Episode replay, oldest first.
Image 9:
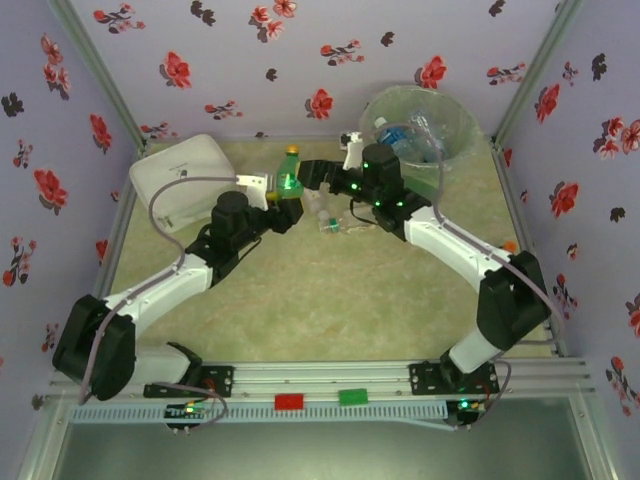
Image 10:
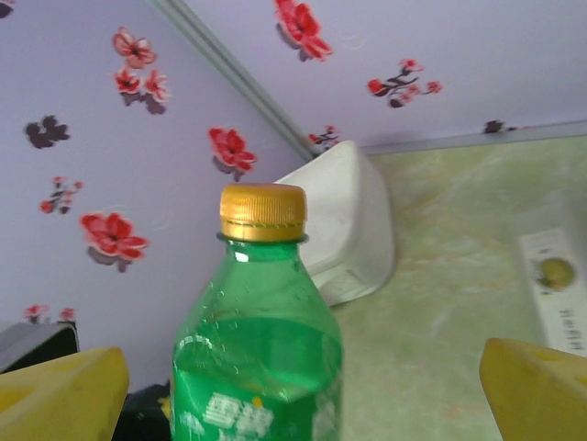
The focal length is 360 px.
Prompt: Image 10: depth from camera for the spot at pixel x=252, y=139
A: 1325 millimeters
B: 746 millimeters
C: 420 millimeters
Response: B

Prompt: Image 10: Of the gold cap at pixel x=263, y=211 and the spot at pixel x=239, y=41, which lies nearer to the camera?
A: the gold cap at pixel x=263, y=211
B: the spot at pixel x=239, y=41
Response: A

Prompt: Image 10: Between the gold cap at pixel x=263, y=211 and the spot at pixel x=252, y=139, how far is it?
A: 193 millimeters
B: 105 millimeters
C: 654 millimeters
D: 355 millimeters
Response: C

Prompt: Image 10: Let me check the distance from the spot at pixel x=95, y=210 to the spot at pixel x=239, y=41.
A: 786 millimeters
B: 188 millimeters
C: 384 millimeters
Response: C

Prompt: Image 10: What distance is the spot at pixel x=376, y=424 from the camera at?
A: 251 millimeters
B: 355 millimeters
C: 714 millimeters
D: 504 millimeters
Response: B

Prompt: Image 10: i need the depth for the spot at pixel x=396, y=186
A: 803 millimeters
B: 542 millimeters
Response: B

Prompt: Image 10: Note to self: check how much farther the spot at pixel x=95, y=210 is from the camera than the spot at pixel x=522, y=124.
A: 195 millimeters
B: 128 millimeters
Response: B

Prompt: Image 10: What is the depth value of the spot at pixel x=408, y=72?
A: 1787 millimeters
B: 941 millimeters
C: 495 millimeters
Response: C

